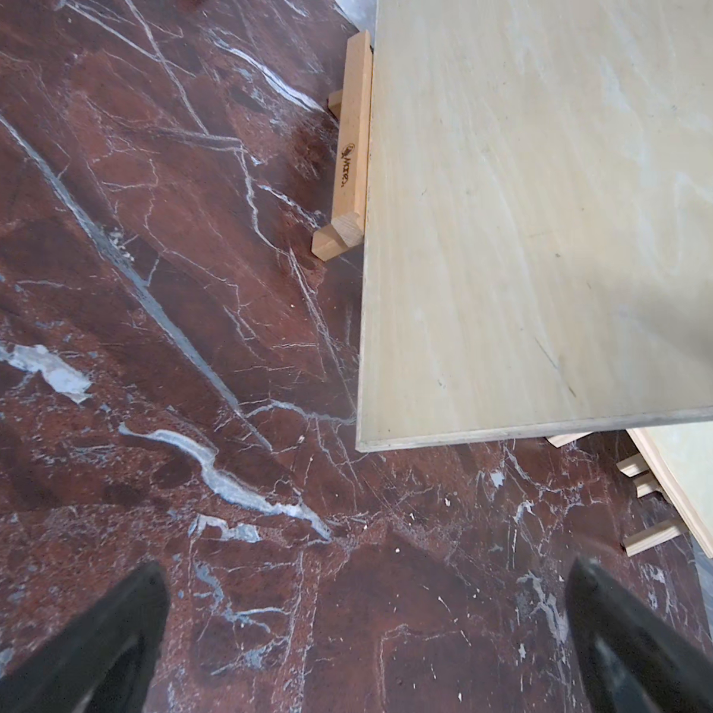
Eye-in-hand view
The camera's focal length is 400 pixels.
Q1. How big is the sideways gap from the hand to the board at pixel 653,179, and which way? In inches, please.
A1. right 5.4 in

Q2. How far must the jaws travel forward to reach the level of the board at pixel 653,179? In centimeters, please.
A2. roughly 14.2 cm

